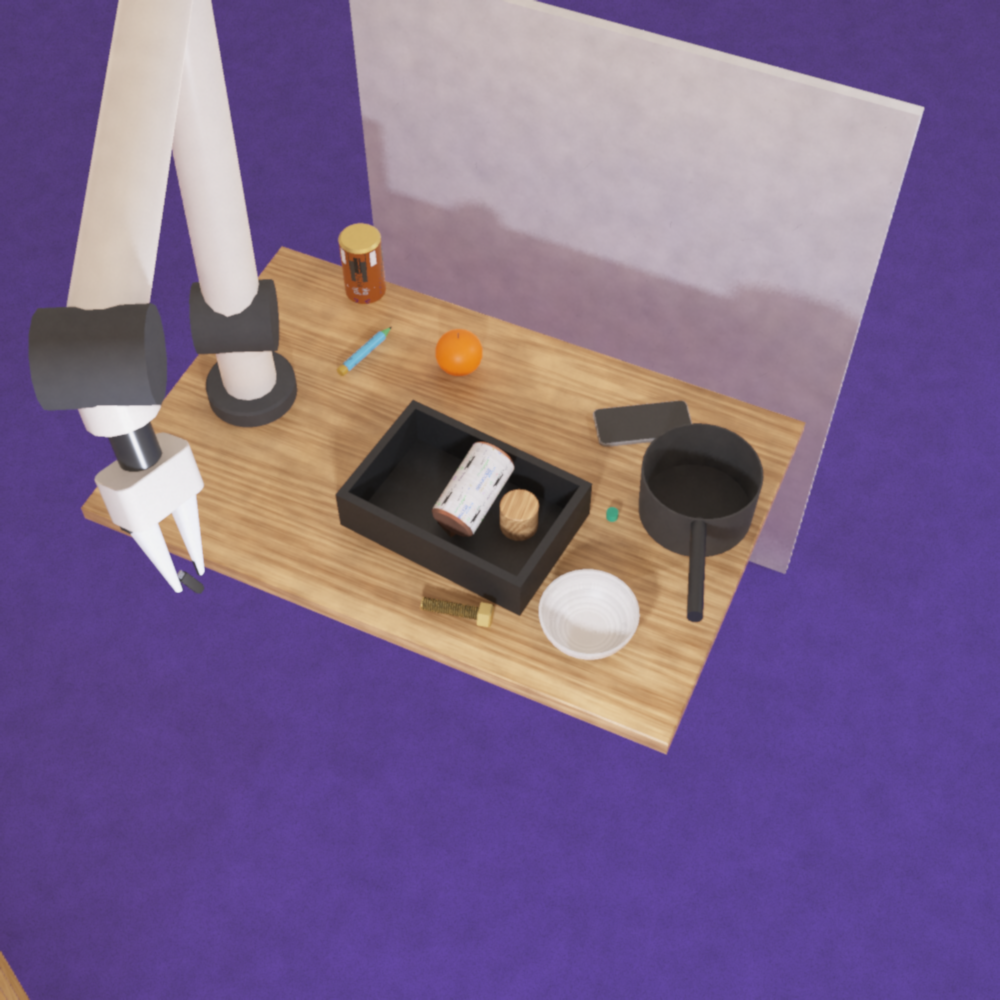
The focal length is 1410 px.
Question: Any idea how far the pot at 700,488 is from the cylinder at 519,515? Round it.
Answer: Approximately 1 foot.

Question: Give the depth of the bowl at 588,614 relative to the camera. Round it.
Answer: Approximately 6 feet.

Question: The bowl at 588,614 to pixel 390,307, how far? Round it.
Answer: Approximately 2 feet.

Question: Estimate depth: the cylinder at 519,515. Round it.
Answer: Approximately 6 feet.

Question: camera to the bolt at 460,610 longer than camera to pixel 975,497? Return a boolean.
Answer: False

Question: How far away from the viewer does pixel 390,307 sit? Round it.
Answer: Approximately 7 feet.

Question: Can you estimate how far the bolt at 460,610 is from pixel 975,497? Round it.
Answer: Approximately 5 feet.

